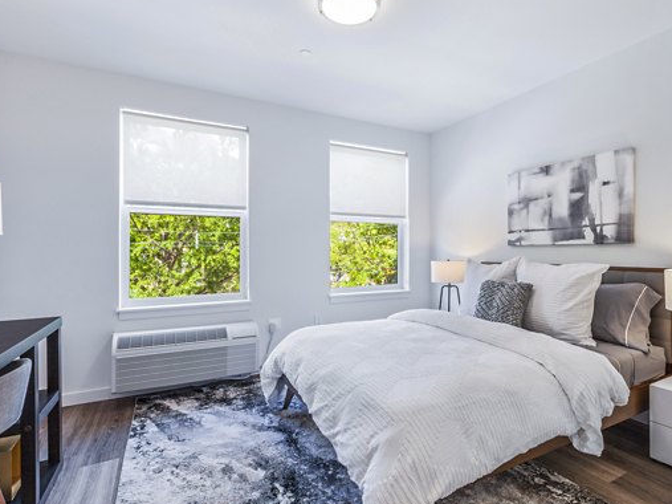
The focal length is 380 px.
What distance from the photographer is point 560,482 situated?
1837 mm

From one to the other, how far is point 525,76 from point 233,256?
300 cm

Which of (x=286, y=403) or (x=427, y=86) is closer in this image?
(x=286, y=403)

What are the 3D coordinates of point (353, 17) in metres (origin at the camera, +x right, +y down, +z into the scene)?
(0.10, -1.34, 2.18)

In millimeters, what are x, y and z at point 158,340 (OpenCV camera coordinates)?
(-1410, 707, 3106)

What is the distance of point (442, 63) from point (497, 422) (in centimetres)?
254

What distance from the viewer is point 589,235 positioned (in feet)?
9.16

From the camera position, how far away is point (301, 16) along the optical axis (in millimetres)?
2363

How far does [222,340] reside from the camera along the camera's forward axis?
3.25 m

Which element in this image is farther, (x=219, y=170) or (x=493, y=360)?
(x=219, y=170)

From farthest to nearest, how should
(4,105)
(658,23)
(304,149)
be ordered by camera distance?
(304,149) > (4,105) > (658,23)

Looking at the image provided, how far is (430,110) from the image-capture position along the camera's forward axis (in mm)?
3822

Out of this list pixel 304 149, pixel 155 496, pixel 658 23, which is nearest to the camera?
pixel 155 496

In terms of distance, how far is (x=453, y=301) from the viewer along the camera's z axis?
421 centimetres

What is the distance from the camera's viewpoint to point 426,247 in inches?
178

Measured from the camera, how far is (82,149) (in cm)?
311

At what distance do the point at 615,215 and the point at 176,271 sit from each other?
3.57 metres

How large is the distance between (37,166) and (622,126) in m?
4.33

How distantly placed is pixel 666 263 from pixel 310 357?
94.5 inches

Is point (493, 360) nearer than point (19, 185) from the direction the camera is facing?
Yes

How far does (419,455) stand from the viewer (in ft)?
4.39

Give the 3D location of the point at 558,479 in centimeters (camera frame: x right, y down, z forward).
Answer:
(115, 118, 186)

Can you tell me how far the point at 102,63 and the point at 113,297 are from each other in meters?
1.83
